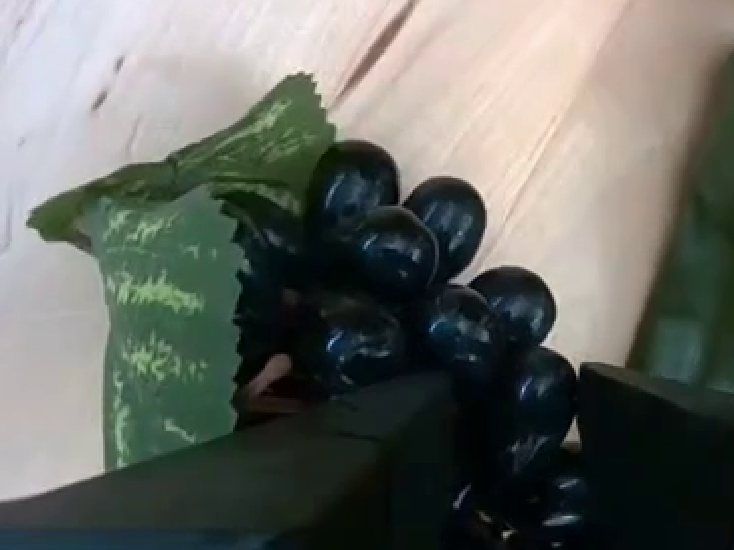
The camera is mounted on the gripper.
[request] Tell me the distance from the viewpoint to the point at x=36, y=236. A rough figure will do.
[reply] 12 cm
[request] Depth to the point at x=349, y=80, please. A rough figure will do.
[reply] 13 cm
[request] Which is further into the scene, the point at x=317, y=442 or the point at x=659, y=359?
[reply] the point at x=659, y=359
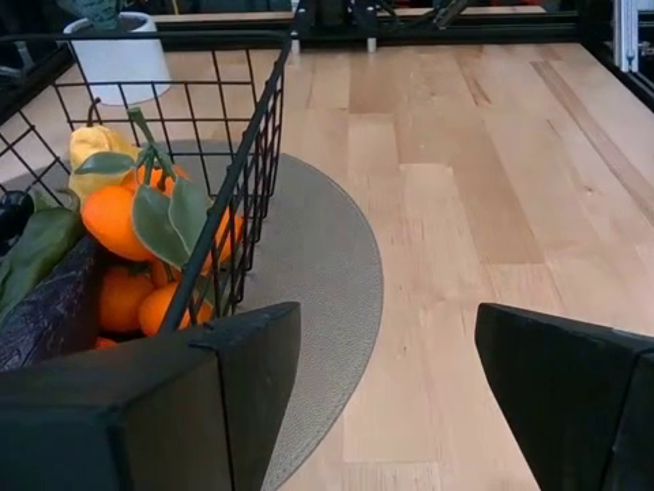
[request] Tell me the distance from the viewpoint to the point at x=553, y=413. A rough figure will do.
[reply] 8 cm
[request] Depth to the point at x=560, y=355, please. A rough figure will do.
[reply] 7 cm
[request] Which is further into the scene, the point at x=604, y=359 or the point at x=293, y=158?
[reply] the point at x=293, y=158
